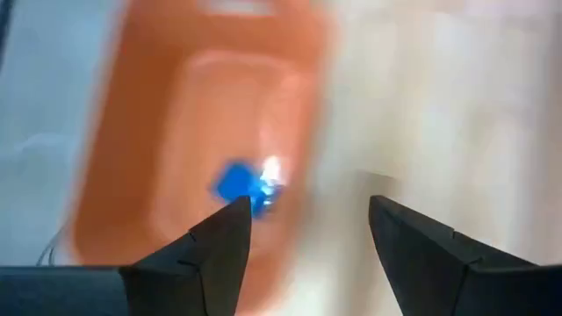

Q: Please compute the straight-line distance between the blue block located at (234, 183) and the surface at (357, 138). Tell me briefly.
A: It comes to 11.0 cm.
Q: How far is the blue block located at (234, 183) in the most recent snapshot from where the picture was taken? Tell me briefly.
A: It's about 23.3 cm away.
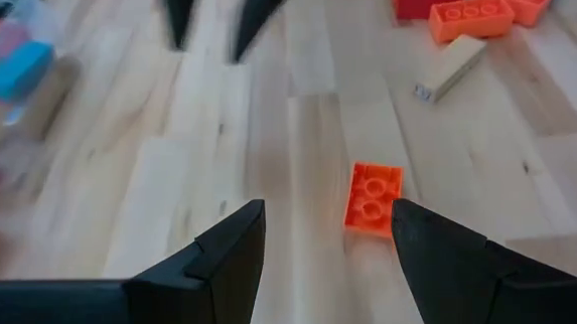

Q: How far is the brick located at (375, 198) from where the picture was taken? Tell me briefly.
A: Estimated at 20.6 cm.
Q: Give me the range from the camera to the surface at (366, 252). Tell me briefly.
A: I'd estimate 20.4 cm.
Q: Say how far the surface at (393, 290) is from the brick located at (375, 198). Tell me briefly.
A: Straight line: 5.5 cm.
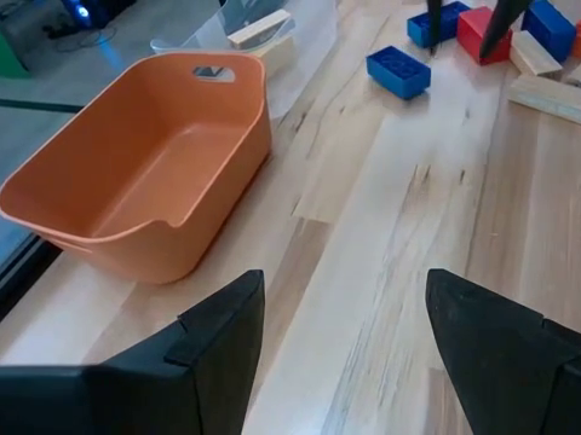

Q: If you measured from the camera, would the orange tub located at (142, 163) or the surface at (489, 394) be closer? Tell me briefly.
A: The surface at (489, 394) is nearer.
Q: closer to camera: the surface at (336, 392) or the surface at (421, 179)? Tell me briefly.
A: The surface at (336, 392) is in front.
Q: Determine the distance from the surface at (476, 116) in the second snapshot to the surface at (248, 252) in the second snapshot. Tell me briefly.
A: Just about 23.8 cm.
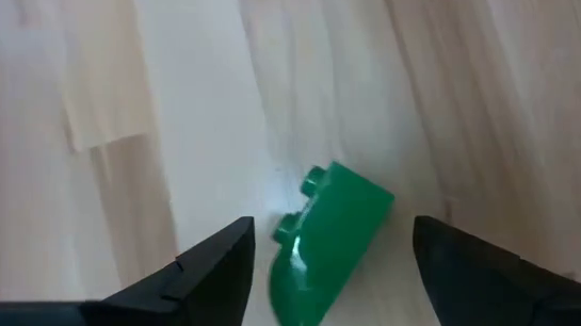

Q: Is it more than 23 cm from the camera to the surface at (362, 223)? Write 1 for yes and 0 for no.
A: 0
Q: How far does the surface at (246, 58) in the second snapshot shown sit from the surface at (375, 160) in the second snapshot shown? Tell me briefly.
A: About 17.4 cm apart.
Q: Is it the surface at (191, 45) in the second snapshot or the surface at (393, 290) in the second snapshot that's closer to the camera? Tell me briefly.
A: The surface at (393, 290) in the second snapshot is nearer.
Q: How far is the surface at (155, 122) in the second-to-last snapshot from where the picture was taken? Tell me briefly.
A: 39.8 cm from the camera.
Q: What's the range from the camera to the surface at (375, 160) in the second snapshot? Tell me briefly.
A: About 24.1 cm from the camera.
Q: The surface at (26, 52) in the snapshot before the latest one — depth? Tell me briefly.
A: About 299.7 cm from the camera.
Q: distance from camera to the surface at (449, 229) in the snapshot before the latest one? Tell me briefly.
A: The depth is 27.6 cm.
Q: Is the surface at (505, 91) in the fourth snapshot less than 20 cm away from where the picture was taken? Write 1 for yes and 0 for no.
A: 1
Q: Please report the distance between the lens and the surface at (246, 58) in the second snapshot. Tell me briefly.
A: About 33.1 cm.
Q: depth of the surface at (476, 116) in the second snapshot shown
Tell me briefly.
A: Depth: 25.0 cm.
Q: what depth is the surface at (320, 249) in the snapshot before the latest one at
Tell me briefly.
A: The surface at (320, 249) in the snapshot before the latest one sits about 29.1 cm away.
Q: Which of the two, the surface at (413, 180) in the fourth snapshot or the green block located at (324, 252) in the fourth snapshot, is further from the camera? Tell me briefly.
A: the surface at (413, 180) in the fourth snapshot
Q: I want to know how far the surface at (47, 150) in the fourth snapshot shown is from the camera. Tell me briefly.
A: Maybe 14.7 cm.
